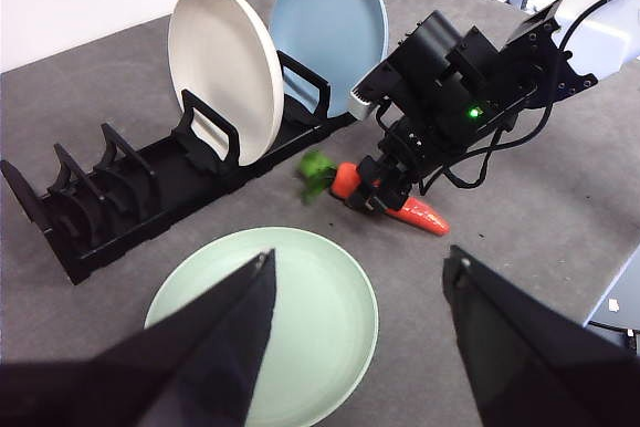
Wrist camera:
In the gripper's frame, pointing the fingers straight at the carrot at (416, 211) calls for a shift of 59 mm to the right and 168 mm down.
